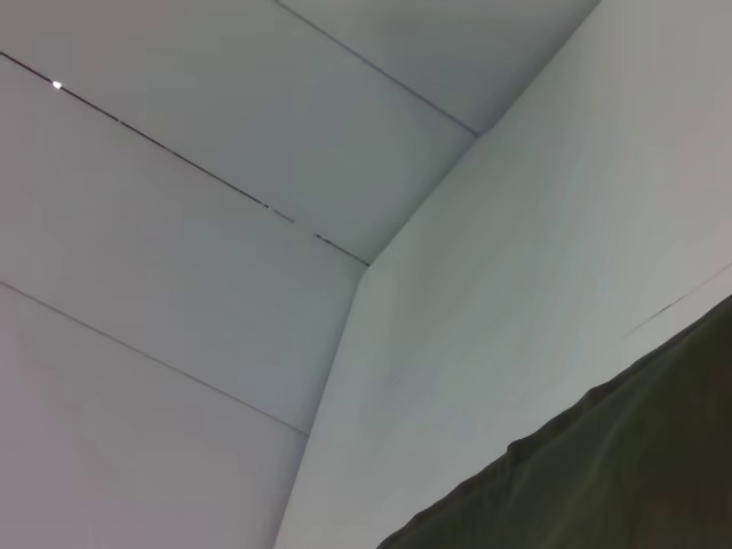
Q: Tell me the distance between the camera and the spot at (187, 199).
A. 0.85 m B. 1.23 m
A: B
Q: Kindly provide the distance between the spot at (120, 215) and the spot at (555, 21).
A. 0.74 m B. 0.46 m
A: A
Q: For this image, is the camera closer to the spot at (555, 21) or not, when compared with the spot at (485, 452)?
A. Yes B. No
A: B
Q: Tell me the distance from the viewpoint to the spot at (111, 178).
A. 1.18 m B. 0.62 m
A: A
